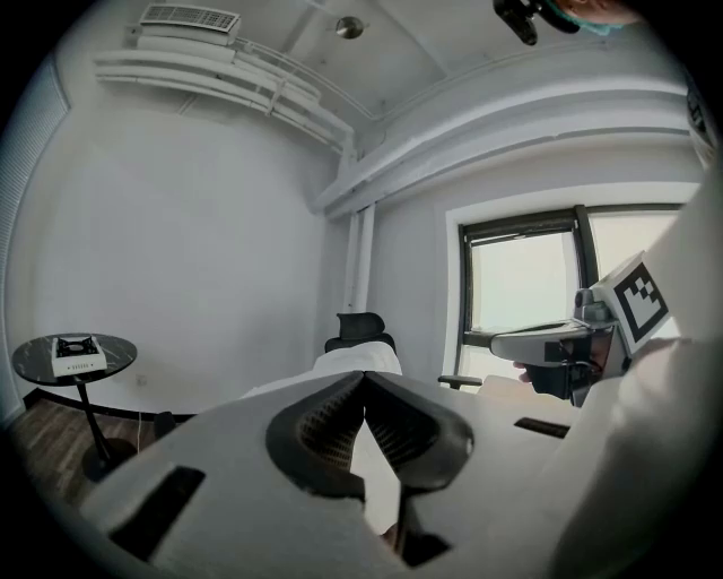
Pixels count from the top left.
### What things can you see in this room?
Round table, portable stove, office chair, window, pipes, grippers

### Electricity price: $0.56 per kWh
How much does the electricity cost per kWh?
$0.56 per kWh

### Would the chair located at (x=359, y=329) be more than 1.6 metres from the camera in this shot? (Y/N)
N.

### What's the z-distance of pixel (x=270, y=170) from the camera (meters)?
About 1.4 metres.

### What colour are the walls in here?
The walls are white.

### For this image, determine the depth of pixel (x=302, y=330). I need it in meters.
About 1.6 metres.

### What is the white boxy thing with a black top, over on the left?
It looks like a portable stove.

